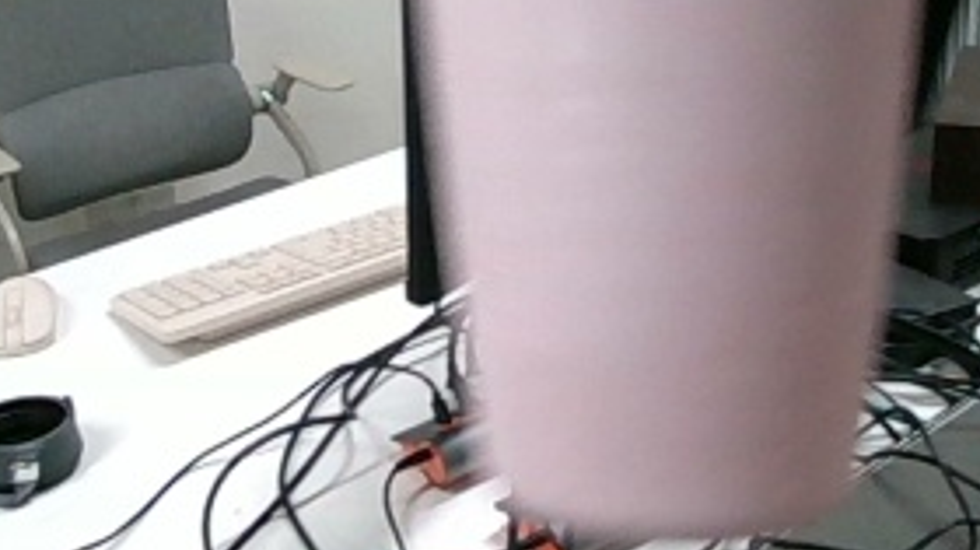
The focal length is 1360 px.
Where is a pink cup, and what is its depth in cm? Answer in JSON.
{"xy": [663, 106], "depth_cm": 17.1}
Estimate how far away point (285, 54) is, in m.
2.614
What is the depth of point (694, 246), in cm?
17.5
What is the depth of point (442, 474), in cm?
86.5
